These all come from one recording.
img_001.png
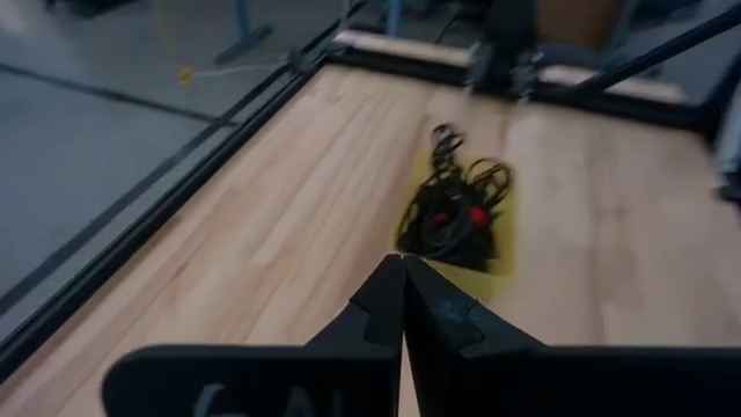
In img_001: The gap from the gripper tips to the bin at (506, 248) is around 37 cm.
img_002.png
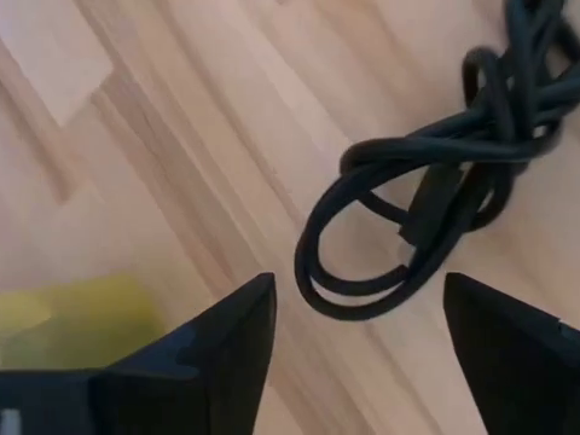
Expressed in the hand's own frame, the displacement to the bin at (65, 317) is 10 cm left, 3 cm down and 2 cm forward.
